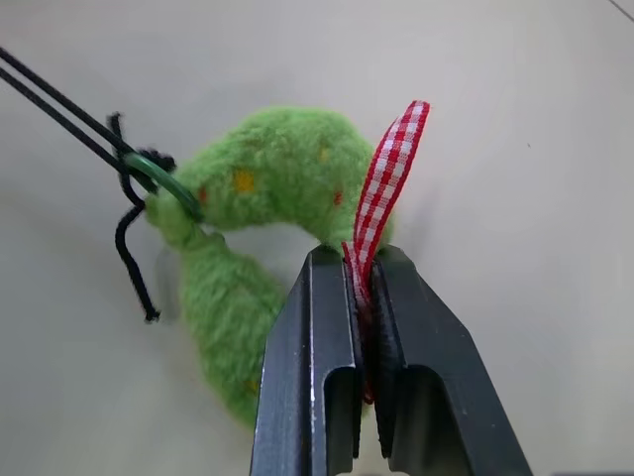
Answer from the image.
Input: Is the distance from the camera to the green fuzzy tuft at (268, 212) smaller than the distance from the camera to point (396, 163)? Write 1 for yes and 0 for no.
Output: 0
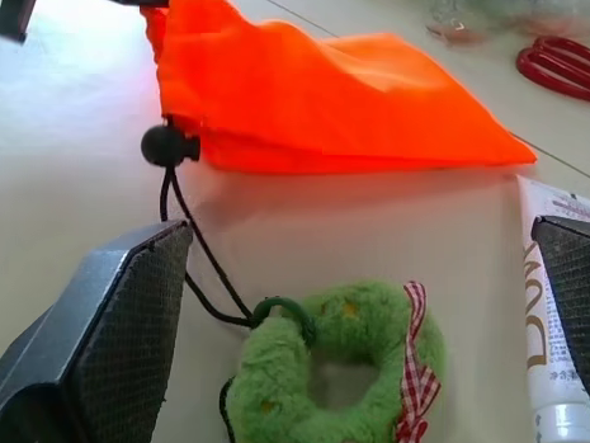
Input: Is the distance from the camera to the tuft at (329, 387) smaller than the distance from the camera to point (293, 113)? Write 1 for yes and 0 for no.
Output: 1
